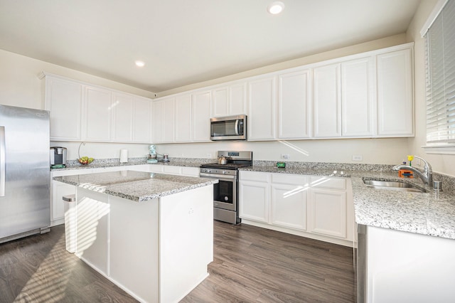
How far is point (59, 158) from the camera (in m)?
3.305
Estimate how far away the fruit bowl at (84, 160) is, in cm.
368.0
